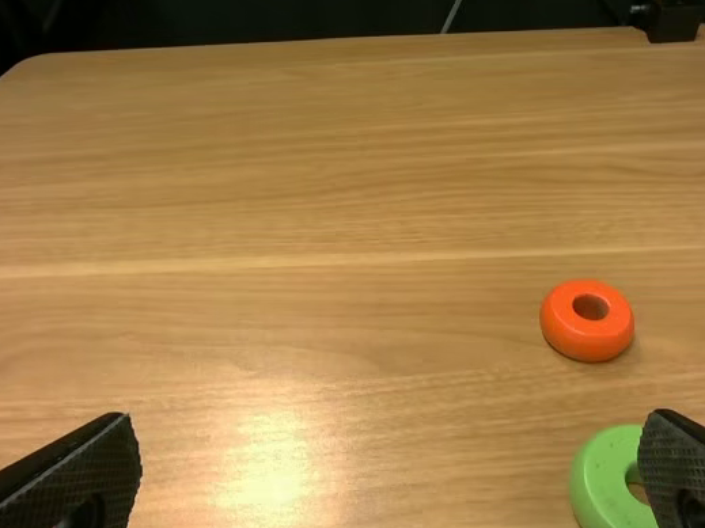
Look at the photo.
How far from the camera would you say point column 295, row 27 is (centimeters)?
63.3 centimeters.
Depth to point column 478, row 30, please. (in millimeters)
The camera is 618 millimeters from point column 478, row 30.
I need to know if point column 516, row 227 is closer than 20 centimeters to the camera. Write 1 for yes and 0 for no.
0
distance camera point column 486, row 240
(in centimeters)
Estimated at 31.6 centimeters.
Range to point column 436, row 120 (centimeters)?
The depth is 42.7 centimeters.
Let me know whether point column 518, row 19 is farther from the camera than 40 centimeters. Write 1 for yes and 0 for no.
1
